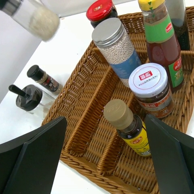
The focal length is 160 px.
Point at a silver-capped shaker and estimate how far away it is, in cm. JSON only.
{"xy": [117, 50], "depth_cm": 27.7}
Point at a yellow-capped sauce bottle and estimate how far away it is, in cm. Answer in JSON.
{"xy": [160, 36], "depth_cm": 22.4}
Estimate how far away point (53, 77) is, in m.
0.56
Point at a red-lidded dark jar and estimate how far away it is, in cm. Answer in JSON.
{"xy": [100, 10], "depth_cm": 34.3}
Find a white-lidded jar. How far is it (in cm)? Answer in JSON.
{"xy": [152, 89], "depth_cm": 23.6}
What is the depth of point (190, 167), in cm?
6.5
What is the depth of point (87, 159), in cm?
33.5
